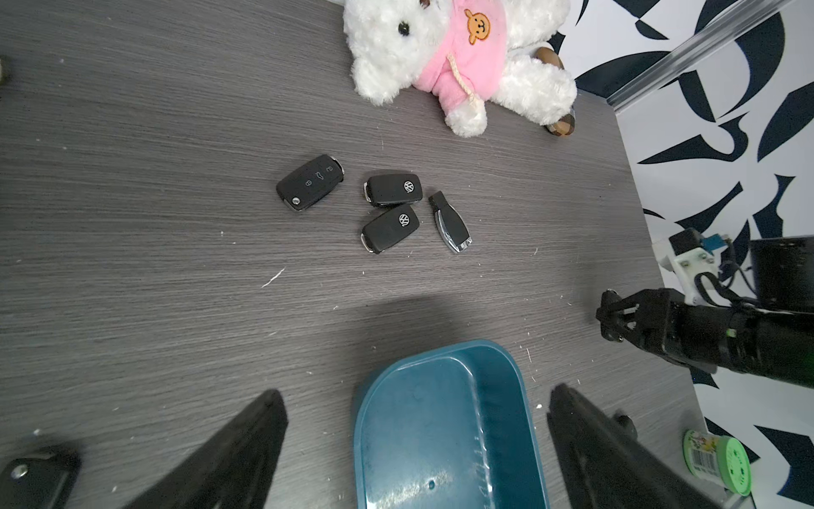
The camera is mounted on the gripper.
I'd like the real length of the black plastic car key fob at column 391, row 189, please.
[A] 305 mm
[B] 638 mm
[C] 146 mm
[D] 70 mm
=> [D]
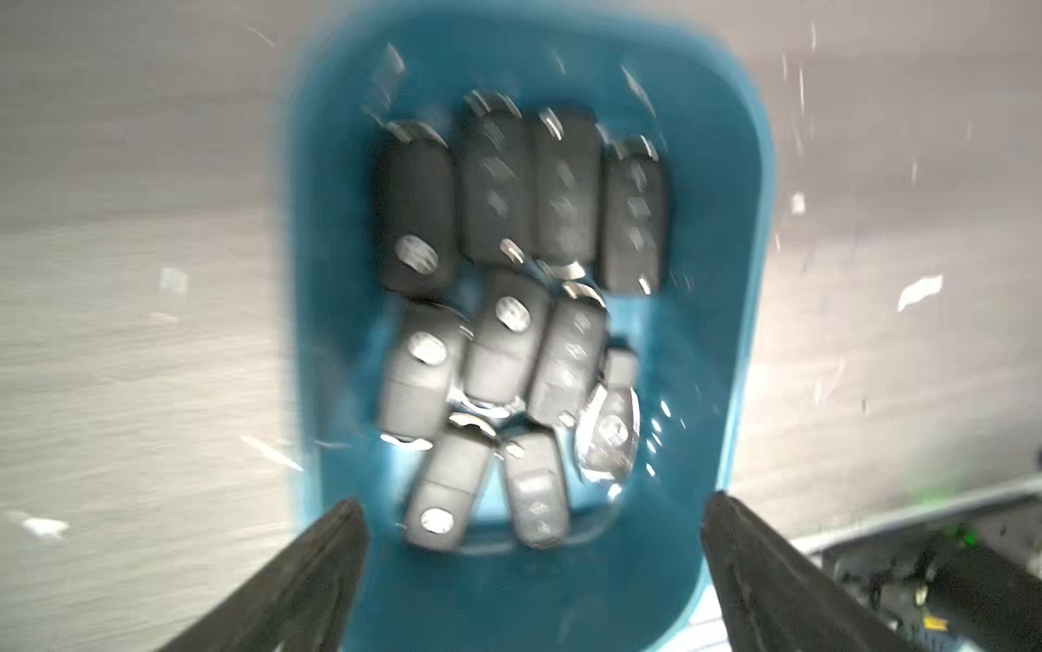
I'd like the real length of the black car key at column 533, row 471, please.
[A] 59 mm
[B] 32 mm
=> [A]
